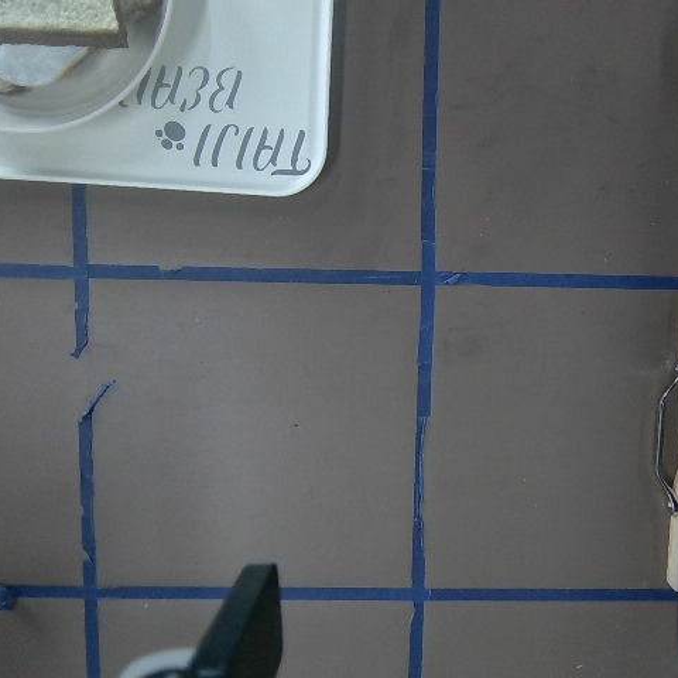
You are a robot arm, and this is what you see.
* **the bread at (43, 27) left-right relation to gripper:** left
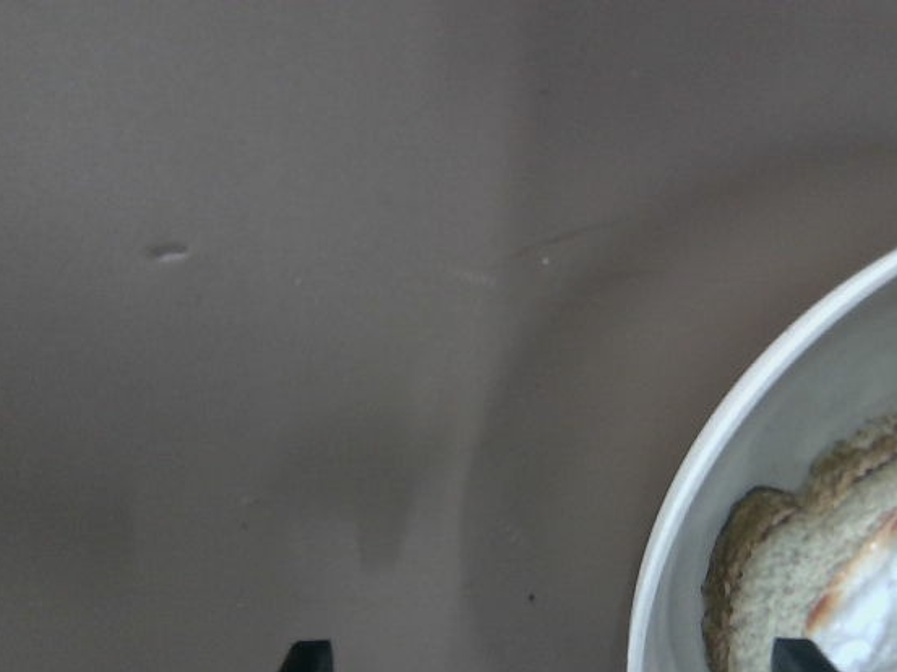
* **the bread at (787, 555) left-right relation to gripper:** right
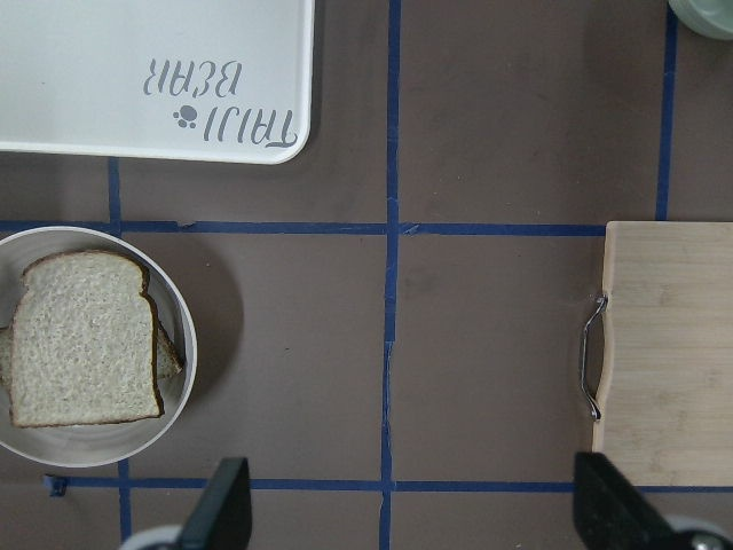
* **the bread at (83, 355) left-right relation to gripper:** left
